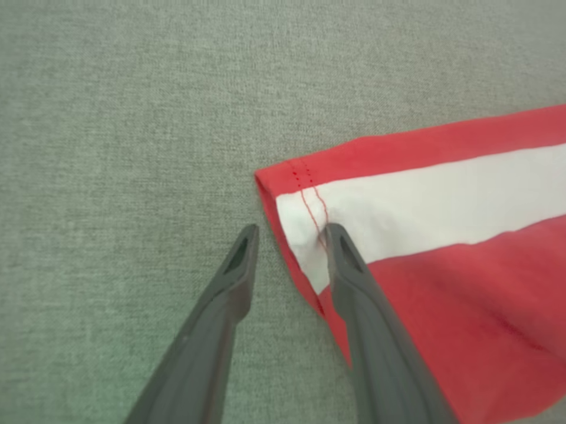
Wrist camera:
The picture puts the hem at pixel (285, 172) at a depth of 5 inches.
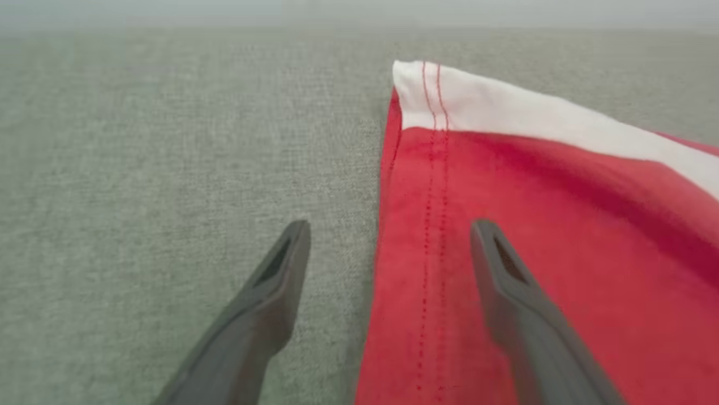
The picture puts point (51, 140) at a depth of 6 inches.
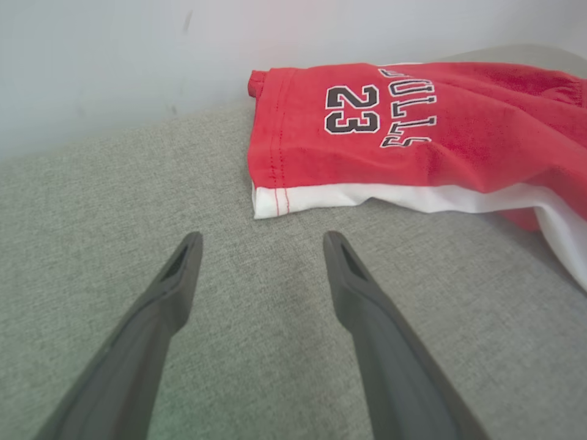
The picture puts point (228, 149) at a depth of 7 inches.
